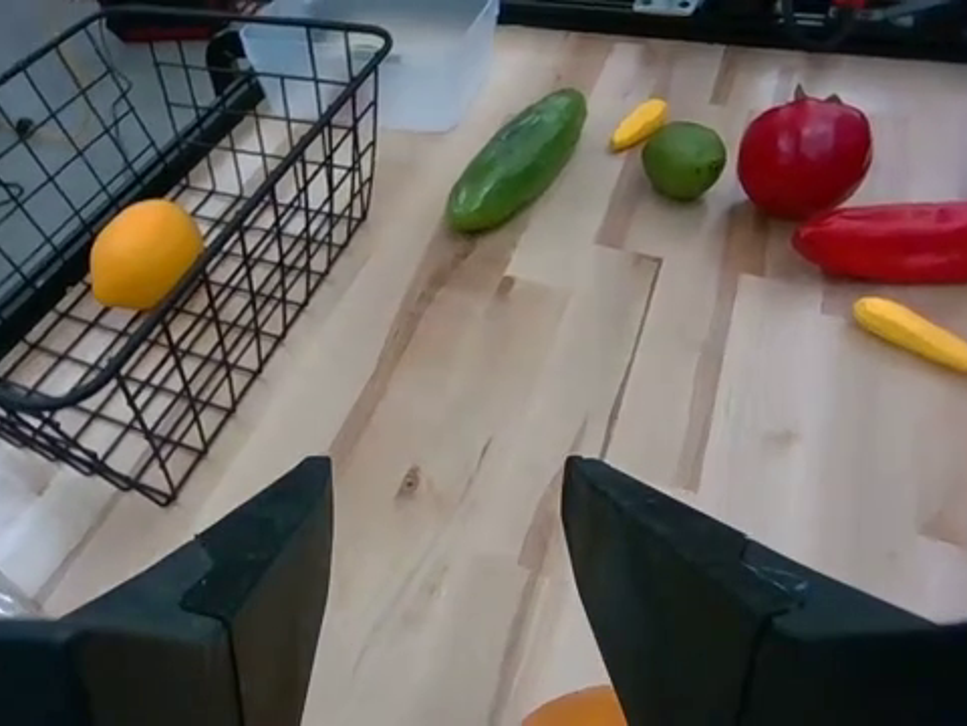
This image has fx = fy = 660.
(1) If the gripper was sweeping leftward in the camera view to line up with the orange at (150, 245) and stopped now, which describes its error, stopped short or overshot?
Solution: stopped short
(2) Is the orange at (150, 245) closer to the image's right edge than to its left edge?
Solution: no
